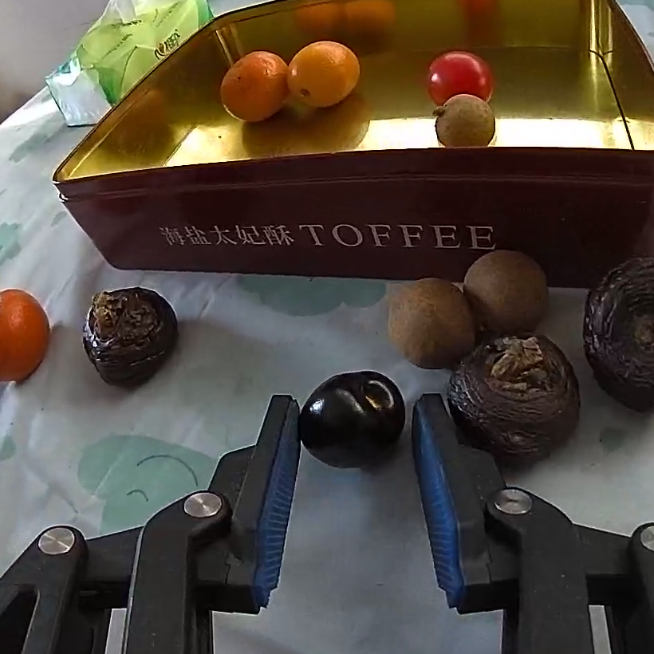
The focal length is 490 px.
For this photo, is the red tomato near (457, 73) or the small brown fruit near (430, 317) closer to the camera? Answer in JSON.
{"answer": "small brown fruit"}
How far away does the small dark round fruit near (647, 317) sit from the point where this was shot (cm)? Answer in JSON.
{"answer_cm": 10.6}
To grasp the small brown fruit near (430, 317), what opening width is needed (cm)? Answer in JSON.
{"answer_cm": 2.3}
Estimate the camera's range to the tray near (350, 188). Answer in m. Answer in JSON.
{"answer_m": 0.138}
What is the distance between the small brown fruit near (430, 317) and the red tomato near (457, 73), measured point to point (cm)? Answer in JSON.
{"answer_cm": 12.8}
